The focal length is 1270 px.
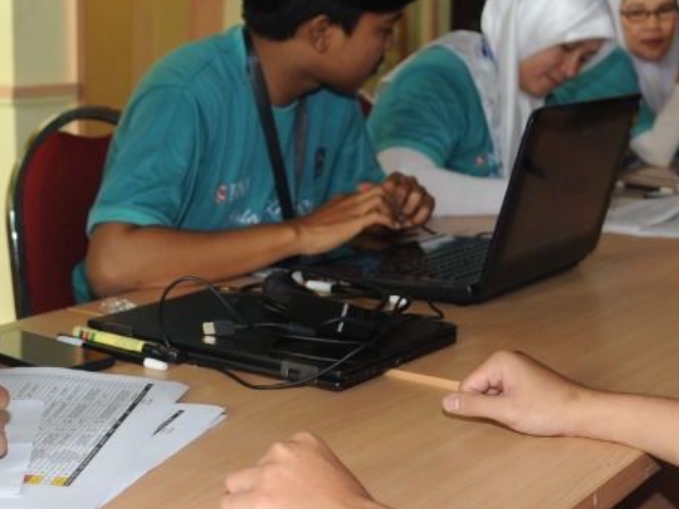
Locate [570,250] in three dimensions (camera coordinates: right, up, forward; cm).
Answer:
(41, 1, 233)

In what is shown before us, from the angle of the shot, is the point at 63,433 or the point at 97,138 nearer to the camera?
the point at 63,433

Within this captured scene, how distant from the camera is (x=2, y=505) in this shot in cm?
117

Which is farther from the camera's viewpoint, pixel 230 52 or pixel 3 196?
pixel 3 196

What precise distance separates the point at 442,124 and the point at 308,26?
0.81m

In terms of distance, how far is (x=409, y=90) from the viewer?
3.21 metres

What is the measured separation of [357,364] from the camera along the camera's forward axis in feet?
5.26

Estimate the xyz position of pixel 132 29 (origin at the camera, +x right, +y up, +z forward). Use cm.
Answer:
(-115, 125, 696)

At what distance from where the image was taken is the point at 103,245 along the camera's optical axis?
2.15 meters

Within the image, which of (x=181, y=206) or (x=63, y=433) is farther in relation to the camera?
(x=181, y=206)

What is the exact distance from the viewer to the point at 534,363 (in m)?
1.50

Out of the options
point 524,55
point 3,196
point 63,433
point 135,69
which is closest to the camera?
point 63,433

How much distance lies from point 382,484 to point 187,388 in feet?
1.19

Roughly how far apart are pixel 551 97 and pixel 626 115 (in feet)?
5.00

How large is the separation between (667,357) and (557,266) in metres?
0.51

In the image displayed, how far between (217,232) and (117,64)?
5.20 m

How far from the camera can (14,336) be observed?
176 cm

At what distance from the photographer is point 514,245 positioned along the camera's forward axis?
2.09m

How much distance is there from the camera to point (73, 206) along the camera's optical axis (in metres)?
2.45

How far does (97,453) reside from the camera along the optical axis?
51.6 inches

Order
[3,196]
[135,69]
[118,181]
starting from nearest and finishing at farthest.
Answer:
1. [118,181]
2. [3,196]
3. [135,69]

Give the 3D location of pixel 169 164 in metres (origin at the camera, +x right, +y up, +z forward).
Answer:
(-0.31, 0.16, 2.28)

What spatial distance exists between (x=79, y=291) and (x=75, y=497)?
4.20 ft
